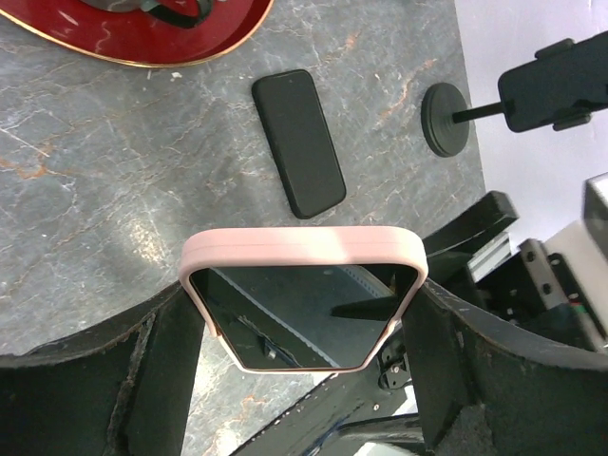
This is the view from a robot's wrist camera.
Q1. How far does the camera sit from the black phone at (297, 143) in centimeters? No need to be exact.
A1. 39

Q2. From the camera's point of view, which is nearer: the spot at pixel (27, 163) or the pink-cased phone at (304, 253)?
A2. pink-cased phone at (304, 253)

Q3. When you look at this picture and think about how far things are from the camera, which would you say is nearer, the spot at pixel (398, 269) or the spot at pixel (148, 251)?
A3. spot at pixel (398, 269)

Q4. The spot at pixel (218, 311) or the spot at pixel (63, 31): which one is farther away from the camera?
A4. spot at pixel (63, 31)

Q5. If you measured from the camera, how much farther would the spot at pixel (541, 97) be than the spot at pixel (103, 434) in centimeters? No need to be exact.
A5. 35

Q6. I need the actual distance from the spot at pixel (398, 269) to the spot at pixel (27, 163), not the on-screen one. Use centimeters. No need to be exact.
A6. 27

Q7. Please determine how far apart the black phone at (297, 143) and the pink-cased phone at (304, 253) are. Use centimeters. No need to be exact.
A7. 30

